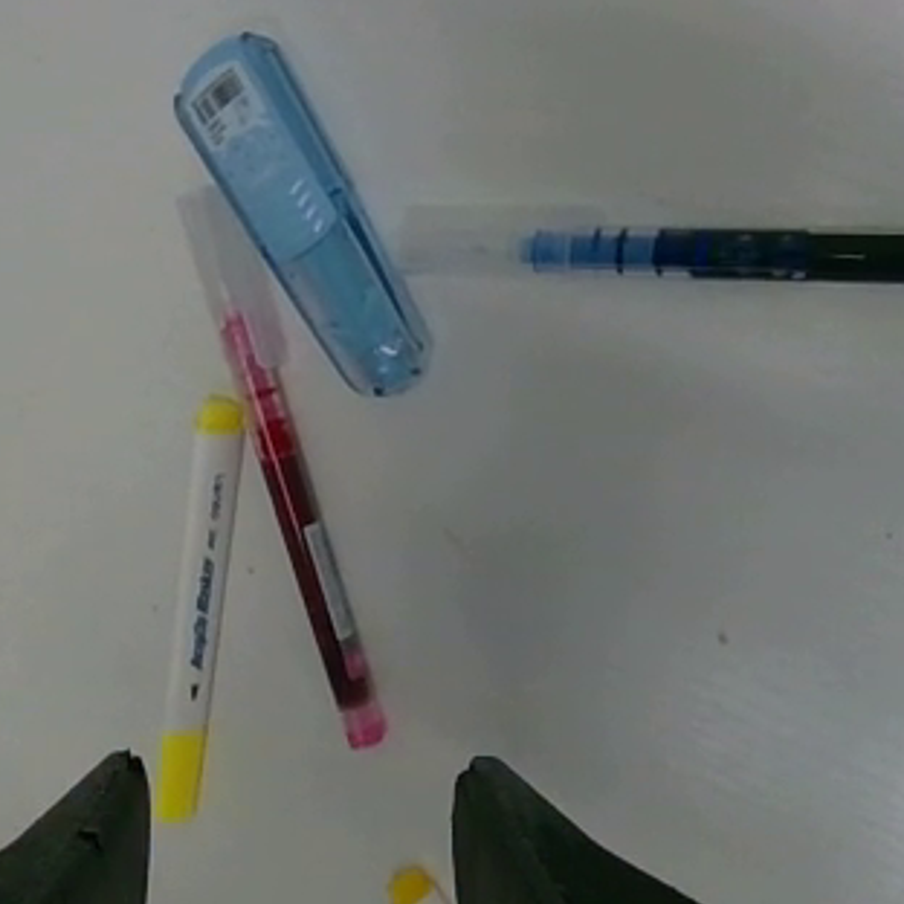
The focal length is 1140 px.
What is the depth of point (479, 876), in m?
0.13
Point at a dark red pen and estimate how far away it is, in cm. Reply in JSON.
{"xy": [302, 525], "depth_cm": 28.0}
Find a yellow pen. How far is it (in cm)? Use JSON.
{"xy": [201, 607], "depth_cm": 30.5}
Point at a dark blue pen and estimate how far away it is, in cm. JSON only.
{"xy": [824, 253], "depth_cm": 21.0}
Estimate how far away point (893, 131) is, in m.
0.20
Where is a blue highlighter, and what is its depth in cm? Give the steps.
Pixel: (302, 207)
Edges: (208, 47), (394, 391)
Size in the image = sqrt((394 - 208)^2 + (391 - 47)^2) = 391 px
Physical size: about 8.6 cm
Distance from the camera = focal length * physical size / size in the image = 1140 * 8.6 / 391 = 25.1 cm
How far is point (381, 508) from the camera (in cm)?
27.5
